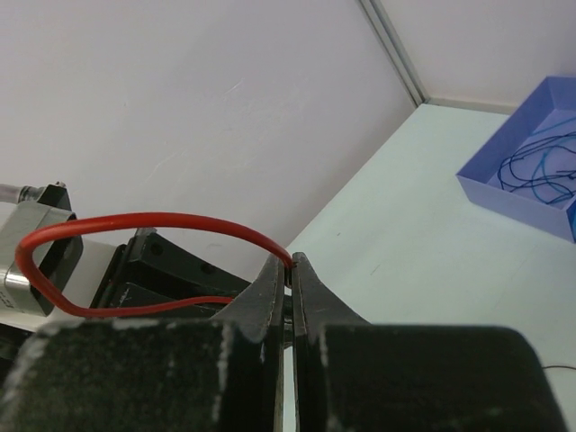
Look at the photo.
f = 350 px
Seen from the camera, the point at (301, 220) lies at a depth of 87.9 centimeters.
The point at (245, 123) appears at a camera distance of 73.3 centimeters.
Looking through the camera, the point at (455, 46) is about 66.6 centimeters away.
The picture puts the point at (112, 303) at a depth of 18.8 centimeters.
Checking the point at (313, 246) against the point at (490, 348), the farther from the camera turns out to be the point at (313, 246).
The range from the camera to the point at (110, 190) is 67.2 centimeters.
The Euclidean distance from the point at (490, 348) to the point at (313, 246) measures 74.2 centimeters.
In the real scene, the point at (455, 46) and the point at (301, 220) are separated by 49.2 centimeters, point to point.
